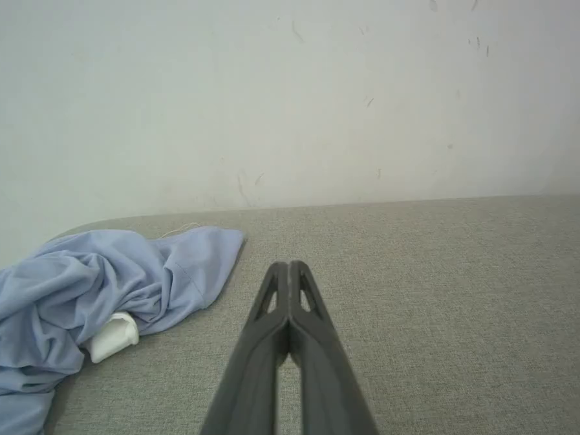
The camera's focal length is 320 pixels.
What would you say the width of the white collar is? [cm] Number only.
2.5
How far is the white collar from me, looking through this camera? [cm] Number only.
25.5
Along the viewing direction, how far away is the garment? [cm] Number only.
23.6
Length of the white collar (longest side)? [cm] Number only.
4.4
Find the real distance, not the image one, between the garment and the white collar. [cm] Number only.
5.0
